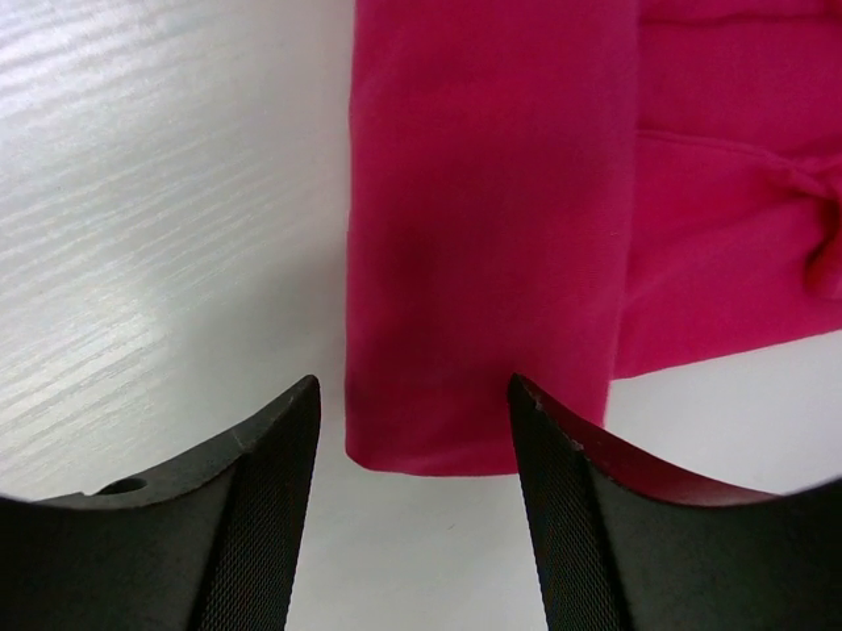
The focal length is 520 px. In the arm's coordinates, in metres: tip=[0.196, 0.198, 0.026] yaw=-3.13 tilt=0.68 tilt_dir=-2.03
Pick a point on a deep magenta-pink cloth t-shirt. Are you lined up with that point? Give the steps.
Deep magenta-pink cloth t-shirt: pixel (597, 196)
Where the gripper would land if it went straight down: (407, 383)
Error right in the image ~ 0.058 m
Error up in the image ~ 0.054 m
Image right, in the arm's axes = (cos(yaw), sin(yaw)) = (cos(-3.13), sin(-3.13)) = (-1.000, -0.012)
Image up, in the arm's axes = (-sin(yaw), cos(yaw)) = (0.012, -1.000)
Move = error right * image right + error up * image up = 0.058 * (-1.000, -0.012) + 0.054 * (0.012, -1.000) = (-0.057, -0.055) m
Target = tip + move = (0.196, 0.198) + (-0.057, -0.055) = (0.139, 0.143) m
Distance to move = sqrt((-0.057)**2 + (-0.055)**2) = 0.079 m
Lined up (within 0.02 m)? 0.079 >= 0.02, so no
